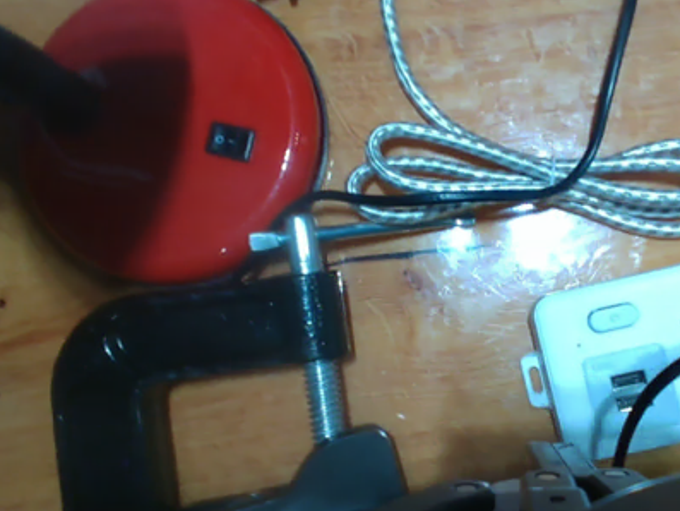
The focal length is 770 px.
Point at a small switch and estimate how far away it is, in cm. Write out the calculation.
Location: (228, 138)
Edges: (209, 136), (252, 146)
Size in the image = sqrt((252 - 209)^2 + (146 - 136)^2) = 44 px
Actual size: about 2.0 cm
Depth = focal length * actual size / size in the image = 770 * 2.0 / 44 = 35.0 cm
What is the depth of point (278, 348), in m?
0.332
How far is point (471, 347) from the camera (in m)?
0.352
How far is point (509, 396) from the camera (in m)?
0.349
